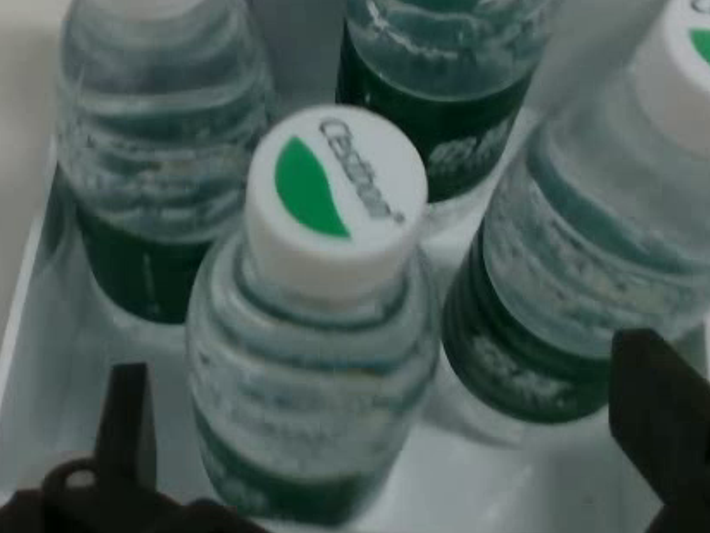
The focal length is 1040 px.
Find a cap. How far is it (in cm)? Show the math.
Pixel: (337, 181)
Endpoints: (319, 298), (351, 109)
Size in the image = sqrt((351 - 319)^2 + (298 - 109)^2) = 192 px
True size: about 3.4 cm
Depth = focal length * true size / size in the image = 1040 * 3.4 / 192 = 18.4 cm
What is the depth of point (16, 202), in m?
0.399
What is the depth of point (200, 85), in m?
0.238
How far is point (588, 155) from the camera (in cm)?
22.4
